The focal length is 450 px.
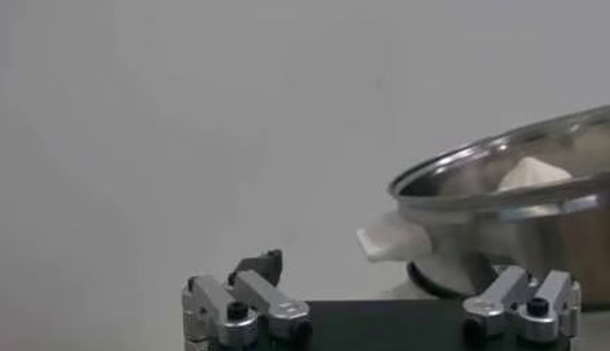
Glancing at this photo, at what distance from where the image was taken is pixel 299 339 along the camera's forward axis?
0.159m

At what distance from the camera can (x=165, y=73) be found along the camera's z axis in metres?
0.650

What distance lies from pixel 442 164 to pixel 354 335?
0.323m

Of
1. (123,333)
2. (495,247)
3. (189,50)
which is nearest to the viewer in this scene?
(495,247)

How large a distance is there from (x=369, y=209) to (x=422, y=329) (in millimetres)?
528

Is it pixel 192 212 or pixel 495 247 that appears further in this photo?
pixel 192 212

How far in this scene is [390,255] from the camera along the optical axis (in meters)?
0.312

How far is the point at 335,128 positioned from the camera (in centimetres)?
66.5

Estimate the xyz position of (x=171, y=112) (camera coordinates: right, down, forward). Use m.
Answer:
(-0.188, -0.091, 0.658)

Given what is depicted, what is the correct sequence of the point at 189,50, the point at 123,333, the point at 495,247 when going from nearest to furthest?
1. the point at 495,247
2. the point at 189,50
3. the point at 123,333

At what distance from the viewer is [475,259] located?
270 mm

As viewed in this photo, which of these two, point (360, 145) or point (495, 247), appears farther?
point (360, 145)

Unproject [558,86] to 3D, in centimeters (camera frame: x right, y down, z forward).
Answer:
(39.1, -13.8, 65.5)

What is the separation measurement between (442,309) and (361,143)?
0.512 metres

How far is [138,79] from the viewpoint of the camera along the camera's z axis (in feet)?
2.135

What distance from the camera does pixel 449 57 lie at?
2.139 ft

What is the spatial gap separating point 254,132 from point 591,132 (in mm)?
433

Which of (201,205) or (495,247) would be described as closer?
(495,247)

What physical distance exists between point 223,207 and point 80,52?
0.949 feet

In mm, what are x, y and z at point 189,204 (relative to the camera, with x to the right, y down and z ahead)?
(-165, 41, 677)

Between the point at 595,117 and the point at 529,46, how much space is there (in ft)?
0.846

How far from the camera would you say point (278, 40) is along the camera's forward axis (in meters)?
0.647

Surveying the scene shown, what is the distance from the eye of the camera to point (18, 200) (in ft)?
2.205
